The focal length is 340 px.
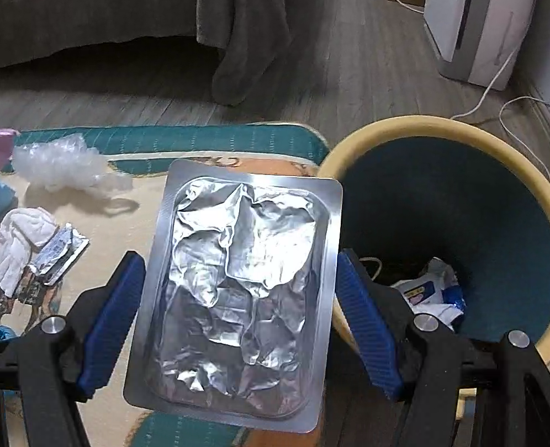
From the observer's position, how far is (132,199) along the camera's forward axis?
0.954 feet

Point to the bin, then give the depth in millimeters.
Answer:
[454,143], 306 millimeters

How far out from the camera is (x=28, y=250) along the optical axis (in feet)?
0.830

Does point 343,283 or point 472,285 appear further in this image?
point 472,285

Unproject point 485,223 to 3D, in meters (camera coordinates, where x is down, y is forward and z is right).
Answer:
(0.009, 0.340, 0.244)

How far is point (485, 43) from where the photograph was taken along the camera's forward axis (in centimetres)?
70.4

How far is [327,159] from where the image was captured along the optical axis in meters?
0.273

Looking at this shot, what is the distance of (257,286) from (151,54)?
1.017 metres

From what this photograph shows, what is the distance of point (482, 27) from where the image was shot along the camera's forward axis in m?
0.672

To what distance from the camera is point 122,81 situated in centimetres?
80.9

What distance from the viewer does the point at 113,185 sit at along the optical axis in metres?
0.276

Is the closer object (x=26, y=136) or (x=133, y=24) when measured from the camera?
(x=26, y=136)

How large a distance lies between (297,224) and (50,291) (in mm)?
235

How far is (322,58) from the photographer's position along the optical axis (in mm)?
867

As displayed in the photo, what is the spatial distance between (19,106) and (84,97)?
0.256 metres

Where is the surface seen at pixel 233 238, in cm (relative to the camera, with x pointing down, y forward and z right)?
(0.5, 11.6, -1.4)

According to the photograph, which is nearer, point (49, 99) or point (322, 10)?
point (49, 99)

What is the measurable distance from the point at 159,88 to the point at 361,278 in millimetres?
838
